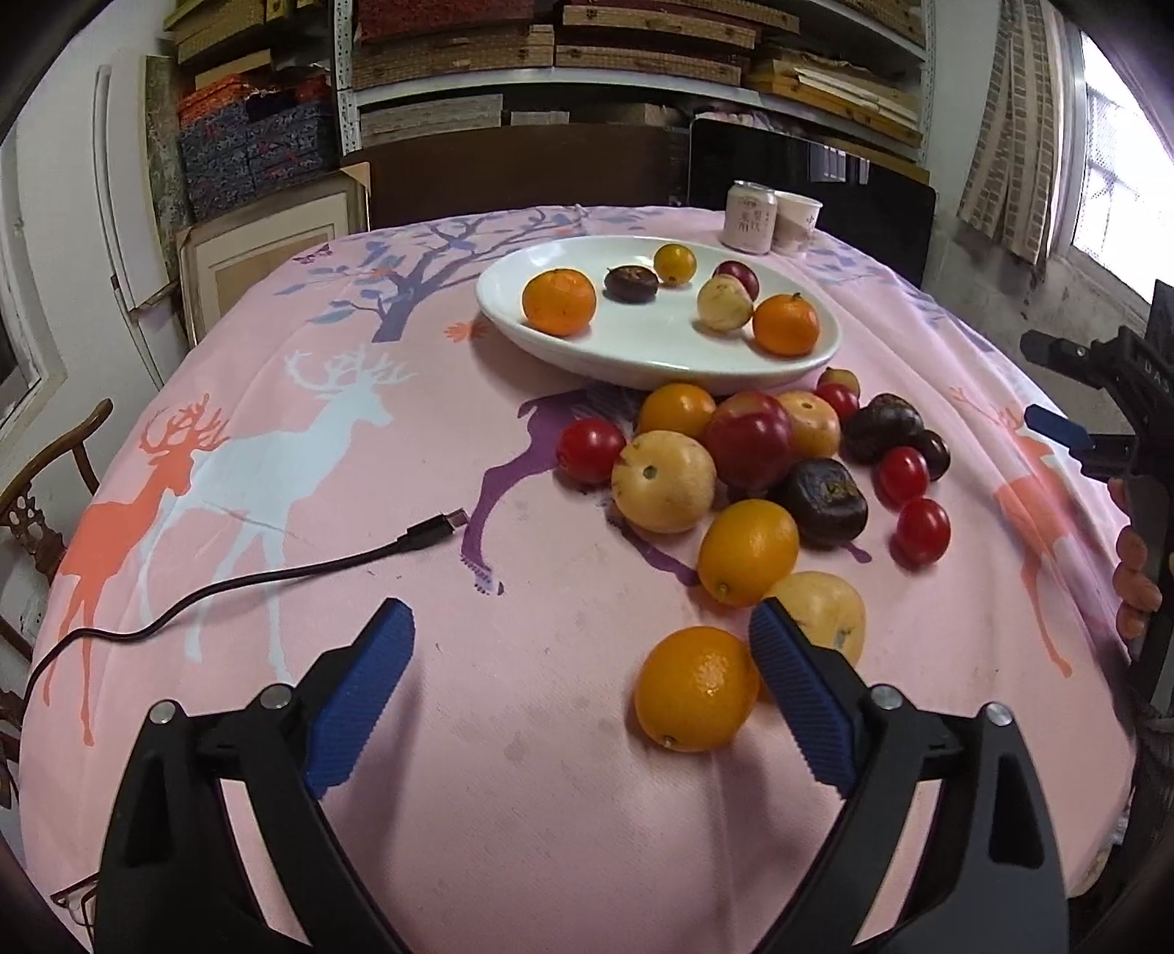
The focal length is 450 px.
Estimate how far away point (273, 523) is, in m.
0.174
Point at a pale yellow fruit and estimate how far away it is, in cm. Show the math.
Pixel: (662, 478)
Edges: (611, 482), (715, 482)
Apparent size = 715 - 611 = 104 px
Actual size: about 4.0 cm
Distance from the camera = focal length * actual size / apparent size = 450 * 4.0 / 104 = 17.3 cm
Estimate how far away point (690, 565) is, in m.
0.172
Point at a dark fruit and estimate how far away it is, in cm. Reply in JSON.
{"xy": [629, 282], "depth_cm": 31.5}
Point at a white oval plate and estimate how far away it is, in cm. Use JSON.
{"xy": [650, 346], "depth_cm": 27.8}
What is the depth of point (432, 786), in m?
0.109
